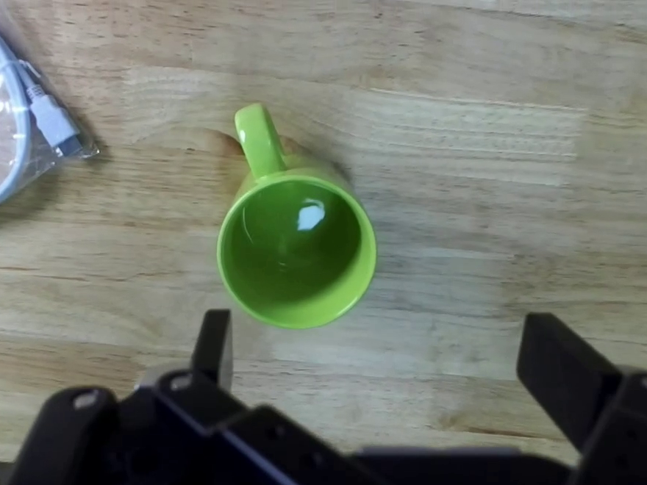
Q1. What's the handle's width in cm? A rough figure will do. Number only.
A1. 2

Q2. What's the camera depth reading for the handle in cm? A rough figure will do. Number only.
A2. 28

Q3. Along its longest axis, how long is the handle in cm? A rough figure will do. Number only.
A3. 4

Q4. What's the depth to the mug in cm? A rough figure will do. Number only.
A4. 38

